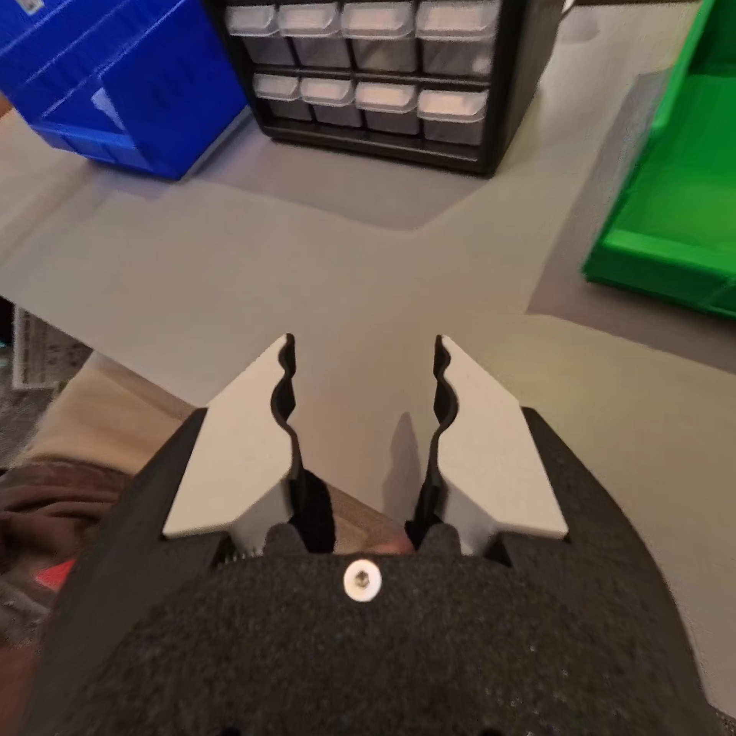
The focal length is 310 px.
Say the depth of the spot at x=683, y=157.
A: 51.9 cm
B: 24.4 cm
B
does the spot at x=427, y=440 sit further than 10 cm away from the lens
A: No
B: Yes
B
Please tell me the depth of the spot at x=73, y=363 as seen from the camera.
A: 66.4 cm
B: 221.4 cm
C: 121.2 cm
A
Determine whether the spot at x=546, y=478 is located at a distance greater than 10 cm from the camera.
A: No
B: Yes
A
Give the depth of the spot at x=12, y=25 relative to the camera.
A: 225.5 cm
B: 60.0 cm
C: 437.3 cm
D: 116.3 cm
B
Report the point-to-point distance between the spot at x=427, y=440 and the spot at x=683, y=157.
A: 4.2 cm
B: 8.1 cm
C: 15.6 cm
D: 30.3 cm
D
